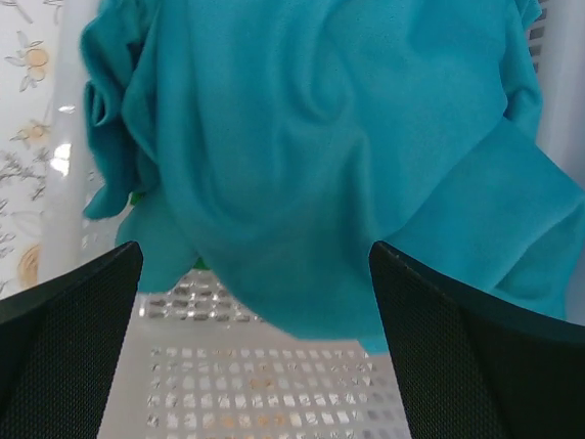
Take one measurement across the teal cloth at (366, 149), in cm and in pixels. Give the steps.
Real span ≈ 21.4 cm
Edge pixels: (91, 149), (537, 149)
Apparent span = 537 − 91 = 446 px
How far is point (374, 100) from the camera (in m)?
0.17
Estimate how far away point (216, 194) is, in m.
0.17
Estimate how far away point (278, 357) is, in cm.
30.7
